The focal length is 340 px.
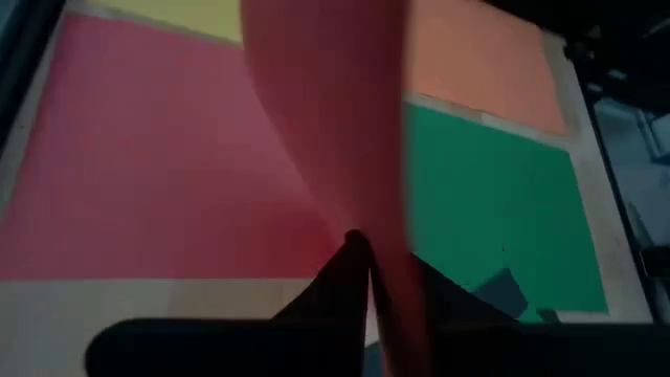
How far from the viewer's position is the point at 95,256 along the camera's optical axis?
24.6 centimetres

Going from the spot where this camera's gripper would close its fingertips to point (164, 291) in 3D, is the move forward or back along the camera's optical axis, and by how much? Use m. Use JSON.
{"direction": "forward", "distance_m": 0.146}

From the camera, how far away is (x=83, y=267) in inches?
9.51

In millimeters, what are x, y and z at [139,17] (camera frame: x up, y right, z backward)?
(169, -192, -325)

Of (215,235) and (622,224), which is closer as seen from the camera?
(215,235)

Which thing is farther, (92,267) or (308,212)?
(308,212)

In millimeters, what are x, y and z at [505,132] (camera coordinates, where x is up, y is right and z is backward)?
(84, 237, -477)

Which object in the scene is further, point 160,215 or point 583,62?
point 583,62

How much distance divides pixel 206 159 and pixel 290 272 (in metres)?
0.125

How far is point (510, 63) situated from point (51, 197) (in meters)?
0.609

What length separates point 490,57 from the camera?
1.728ft

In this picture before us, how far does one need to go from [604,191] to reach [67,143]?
2.235 ft

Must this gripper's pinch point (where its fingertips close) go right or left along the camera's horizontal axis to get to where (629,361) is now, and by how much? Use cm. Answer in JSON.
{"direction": "right", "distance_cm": 2.0}

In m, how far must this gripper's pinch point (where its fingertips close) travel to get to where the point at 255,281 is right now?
0.199

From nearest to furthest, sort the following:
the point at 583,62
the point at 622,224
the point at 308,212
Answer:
1. the point at 308,212
2. the point at 622,224
3. the point at 583,62

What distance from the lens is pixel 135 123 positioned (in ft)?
0.952

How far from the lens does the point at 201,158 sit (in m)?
0.302

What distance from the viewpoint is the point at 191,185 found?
0.290 metres

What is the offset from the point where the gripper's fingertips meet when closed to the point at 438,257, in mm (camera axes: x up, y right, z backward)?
(-50, 97, -251)

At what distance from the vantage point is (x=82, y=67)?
0.947 feet

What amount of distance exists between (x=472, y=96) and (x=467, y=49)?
0.089 metres

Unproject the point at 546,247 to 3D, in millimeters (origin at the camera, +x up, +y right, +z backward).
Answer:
(-71, 267, -429)

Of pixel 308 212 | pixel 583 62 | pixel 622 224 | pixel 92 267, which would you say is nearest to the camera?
pixel 92 267

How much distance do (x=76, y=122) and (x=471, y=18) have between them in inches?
21.83

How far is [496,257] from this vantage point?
392 mm

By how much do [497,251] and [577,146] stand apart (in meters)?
0.279

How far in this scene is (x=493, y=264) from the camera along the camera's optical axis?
0.386 metres
